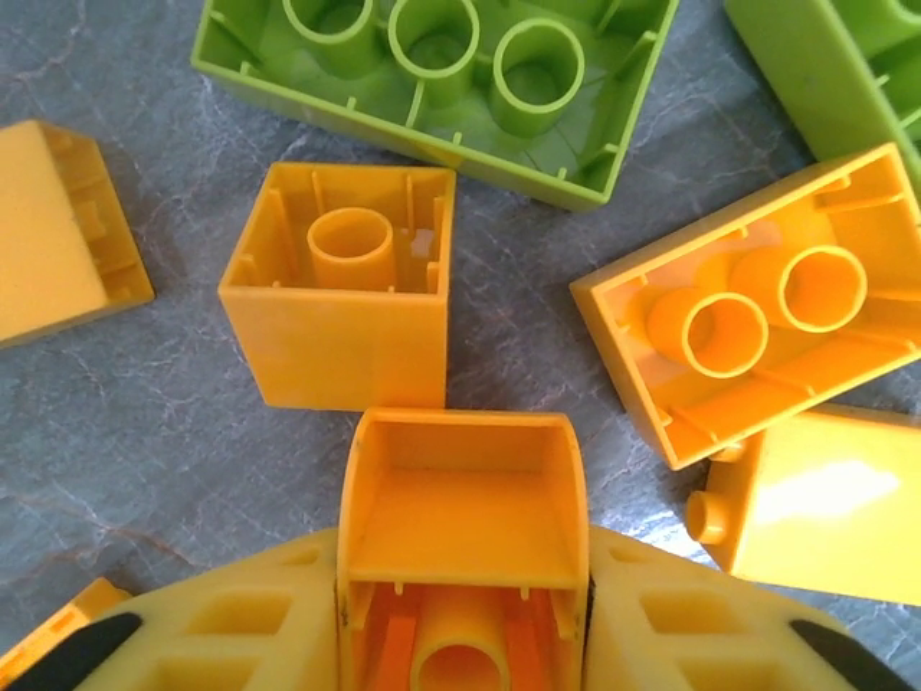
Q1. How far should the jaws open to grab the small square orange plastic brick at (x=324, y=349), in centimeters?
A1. approximately 3.1 cm

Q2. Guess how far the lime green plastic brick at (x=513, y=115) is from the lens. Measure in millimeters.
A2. approximately 88 mm

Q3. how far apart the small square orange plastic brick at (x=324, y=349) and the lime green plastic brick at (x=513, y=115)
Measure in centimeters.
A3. approximately 4.6 cm

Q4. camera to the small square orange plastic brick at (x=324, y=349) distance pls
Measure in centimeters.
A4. approximately 8.5 cm

